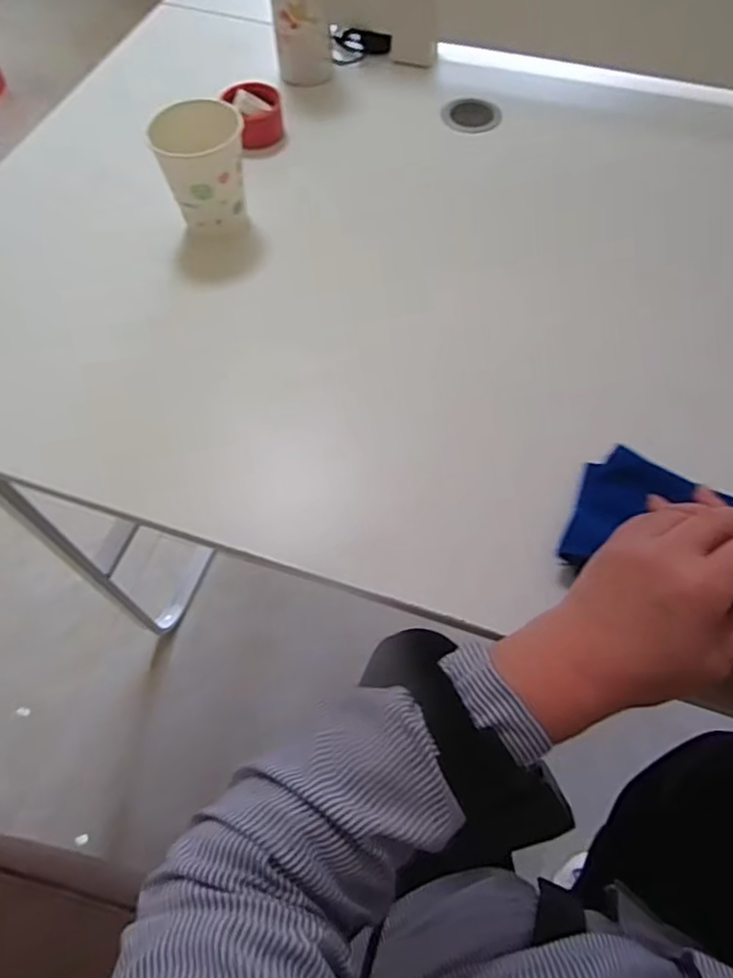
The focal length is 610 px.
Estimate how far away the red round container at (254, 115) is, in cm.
58.8
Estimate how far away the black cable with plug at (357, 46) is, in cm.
66.8
